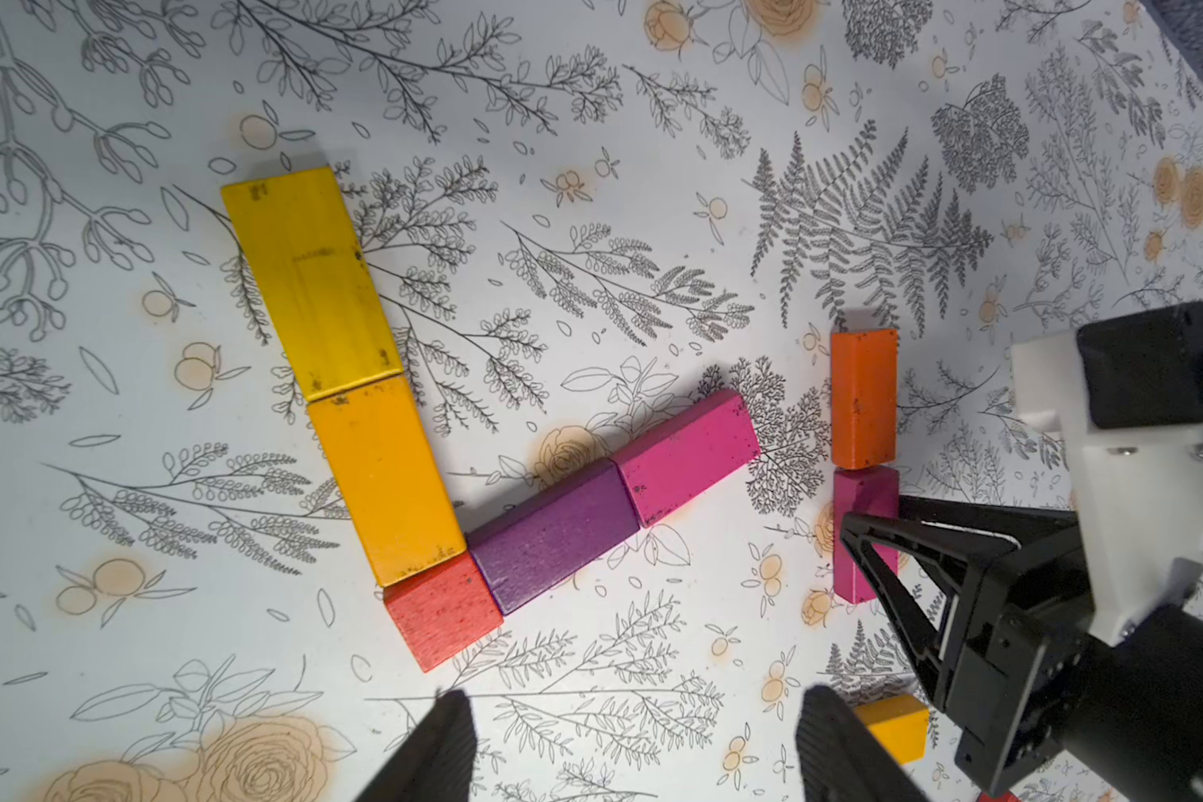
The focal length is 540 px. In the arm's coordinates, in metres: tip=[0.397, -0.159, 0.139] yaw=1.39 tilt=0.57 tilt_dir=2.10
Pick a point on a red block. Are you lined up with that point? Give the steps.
Red block: pixel (440, 604)
Spot straight below the gripper: (500, 532)
Offset right in the image ≈ -0.021 m
Offset up in the image ≈ -0.021 m
Image right, in the arm's axes = (cos(yaw), sin(yaw)) = (cos(1.39), sin(1.39)) = (0.180, 0.984)
Image up, in the arm's axes = (-sin(yaw), cos(yaw)) = (-0.984, 0.180)
Move = offset right × image right + offset up × image up = -0.021 × (0.180, 0.984) + (-0.021) × (-0.984, 0.180) = (0.017, -0.024) m
New position = tip + move = (0.397, -0.159) + (0.017, -0.024) = (0.414, -0.183) m
Distance to move = √(0.017² + (-0.024)²) = 0.029 m
Lined up (within 0.02 m)? 0.029 ≥ 0.02, so no
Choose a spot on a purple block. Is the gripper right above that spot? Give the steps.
Purple block: pixel (567, 525)
Spot straight below the gripper: (500, 532)
Offset right in the image ≈ 0.025 m
Offset up in the image ≈ -0.001 m
Image right, in the arm's axes = (cos(yaw), sin(yaw)) = (cos(1.39), sin(1.39)) = (0.180, 0.984)
Image up, in the arm's axes = (-sin(yaw), cos(yaw)) = (-0.984, 0.180)
Move = offset right × image right + offset up × image up = 0.025 × (0.180, 0.984) + (-0.001) × (-0.984, 0.180) = (0.005, 0.024) m
New position = tip + move = (0.397, -0.159) + (0.005, 0.024) = (0.402, -0.135) m
Distance to move = √(0.005² + 0.024²) = 0.025 m
Lined up (within 0.02 m)? 0.025 ≥ 0.02, so no
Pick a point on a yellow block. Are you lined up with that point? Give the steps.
Yellow block: pixel (297, 238)
Spot straight below the gripper: (500, 532)
Offset right in the image ≈ -0.055 m
Offset up in the image ≈ 0.090 m
Image right, in the arm's axes = (cos(yaw), sin(yaw)) = (cos(1.39), sin(1.39)) = (0.180, 0.984)
Image up, in the arm's axes = (-sin(yaw), cos(yaw)) = (-0.984, 0.180)
Move = offset right × image right + offset up × image up = -0.055 × (0.180, 0.984) + 0.090 × (-0.984, 0.180) = (-0.098, -0.038) m
New position = tip + move = (0.397, -0.159) + (-0.098, -0.038) = (0.299, -0.197) m
Distance to move = √((-0.098)² + (-0.038)²) = 0.105 m
Lined up (within 0.02 m)? 0.105 ≥ 0.02, so no
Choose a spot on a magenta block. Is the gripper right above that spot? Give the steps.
Magenta block: pixel (694, 449)
Spot straight below the gripper: (500, 532)
Offset right in the image ≈ 0.078 m
Offset up in the image ≈ 0.021 m
Image right, in the arm's axes = (cos(yaw), sin(yaw)) = (cos(1.39), sin(1.39)) = (0.180, 0.984)
Image up, in the arm's axes = (-sin(yaw), cos(yaw)) = (-0.984, 0.180)
Move = offset right × image right + offset up × image up = 0.078 × (0.180, 0.984) + 0.021 × (-0.984, 0.180) = (-0.007, 0.081) m
New position = tip + move = (0.397, -0.159) + (-0.007, 0.081) = (0.390, -0.078) m
Distance to move = √((-0.007)² + 0.081²) = 0.081 m
Lined up (within 0.02 m)? 0.081 ≥ 0.02, so no
